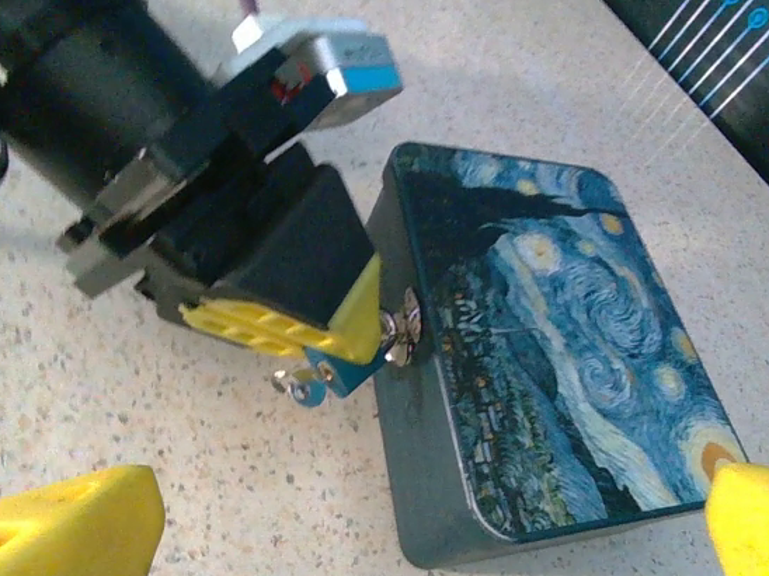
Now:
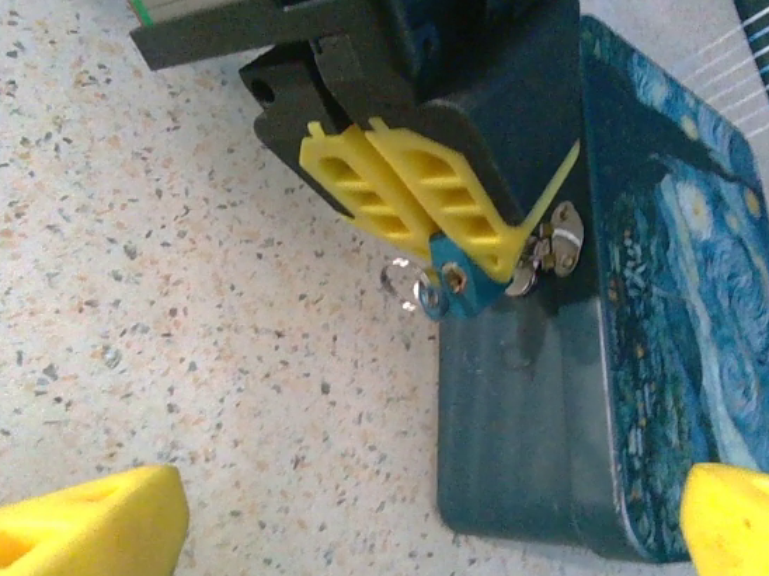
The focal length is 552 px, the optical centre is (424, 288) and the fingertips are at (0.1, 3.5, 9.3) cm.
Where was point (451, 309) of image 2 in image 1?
[327, 394]
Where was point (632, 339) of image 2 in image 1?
[471, 376]
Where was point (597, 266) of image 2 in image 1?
[431, 330]
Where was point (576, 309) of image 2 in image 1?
[428, 364]
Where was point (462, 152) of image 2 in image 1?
[255, 301]
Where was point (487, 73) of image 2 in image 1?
[250, 253]
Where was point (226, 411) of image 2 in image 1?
[212, 515]
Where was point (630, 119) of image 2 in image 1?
[457, 206]
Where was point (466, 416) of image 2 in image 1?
[401, 470]
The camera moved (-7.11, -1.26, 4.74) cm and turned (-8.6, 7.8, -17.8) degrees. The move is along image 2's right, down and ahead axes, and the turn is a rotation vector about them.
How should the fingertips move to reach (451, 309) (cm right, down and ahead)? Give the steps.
Match in image 1: (327, 394)
Lens distortion: small
With the camera's turn undone = (327, 394) rotated by (8.6, -7.8, 17.8) degrees = (234, 266)
Disparity in x = 234 − 451 = -217 px
Pixels from centre = 234 − 424 = -190 px
Depth = (focal length × move right − pixels from centre × move ahead) / disparity = (552 × (-7.11) − (-190) × 4.74) / (-217) = (-3924.72 − (-900.6)) / (-217) = -3024.12 / (-217) = 13.9 cm
Right of the camera = (x − centre x) × depth / focal length = (451 − 424) × 13.9 / 552 = 0.7 cm
Down from the camera = (y − centre y) × depth / focal length = (309 − 288) × 13.9 / 552 = 0.5 cm
Offset = (right, down, depth) − fingertips = (0.7, 0.5, 13.9) − (0.1, 3.5, 9.3) = (0.6, -3.0, 4.6) cm
Would closing now pinch that exact spot? no
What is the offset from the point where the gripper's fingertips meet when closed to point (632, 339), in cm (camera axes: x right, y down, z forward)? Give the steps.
Match in image 1: (471, 376)
Lens distortion: small
With the camera's turn undone = (471, 376) rotated by (8.6, -7.8, 17.8) degrees = (381, 292)
Disparity in x = 381 − 632 = -251 px
Pixels from centre = 381 − 424 = -43 px
Depth = (focal length × move right − pixels from centre × move ahead) / disparity = (552 × (-7.11) − (-43) × 4.74) / (-251) = (-3924.72 − (-203.82)) / (-251) = -3720.9 / (-251) = 14.8 cm
Right of the camera = (x − centre x) × depth / focal length = (632 − 424) × 14.8 / 552 = 5.6 cm
Down from the camera = (y − centre y) × depth / focal length = (339 − 288) × 14.8 / 552 = 1.4 cm
Offset = (right, down, depth) − fingertips = (5.6, 1.4, 14.8) − (0.1, 3.5, 9.3) = (5.5, -2.1, 5.5) cm
Would closing now pinch that exact spot? no
